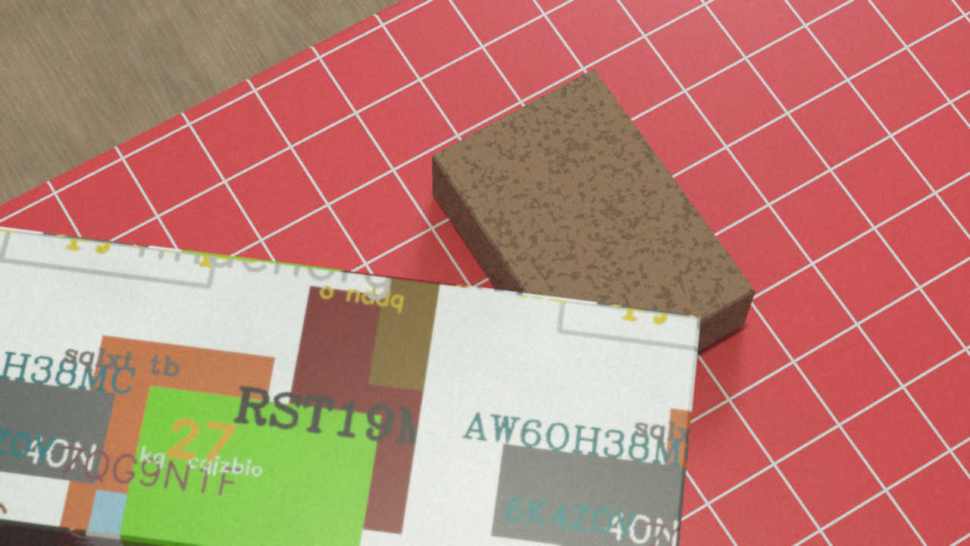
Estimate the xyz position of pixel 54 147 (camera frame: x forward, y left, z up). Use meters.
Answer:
(1.633, 0.354, 0.103)

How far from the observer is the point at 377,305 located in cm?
39.6

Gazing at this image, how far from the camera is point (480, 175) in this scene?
2.056 ft

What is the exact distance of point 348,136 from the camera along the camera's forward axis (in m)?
0.66

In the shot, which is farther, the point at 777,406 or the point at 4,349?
the point at 777,406

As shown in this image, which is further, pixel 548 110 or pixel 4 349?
pixel 548 110

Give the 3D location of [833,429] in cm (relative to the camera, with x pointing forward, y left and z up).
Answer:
(62.5, -11.0, -4.9)

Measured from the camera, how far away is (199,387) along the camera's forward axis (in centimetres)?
38.9

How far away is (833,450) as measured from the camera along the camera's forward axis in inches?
24.48

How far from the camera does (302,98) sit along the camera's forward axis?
0.67 m

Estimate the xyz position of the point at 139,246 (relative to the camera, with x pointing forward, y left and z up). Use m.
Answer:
(0.401, 0.070, 0.005)

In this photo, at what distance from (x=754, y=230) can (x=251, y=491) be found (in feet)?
1.01

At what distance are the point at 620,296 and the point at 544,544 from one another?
0.787 ft

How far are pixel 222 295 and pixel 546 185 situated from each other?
24.2 centimetres

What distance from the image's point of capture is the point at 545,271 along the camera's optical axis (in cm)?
61.4

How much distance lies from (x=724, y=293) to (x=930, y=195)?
0.306 feet

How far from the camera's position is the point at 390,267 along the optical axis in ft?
2.12

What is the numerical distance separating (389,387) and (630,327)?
4.9cm

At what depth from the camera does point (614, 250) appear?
0.62 m

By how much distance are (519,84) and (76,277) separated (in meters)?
0.30
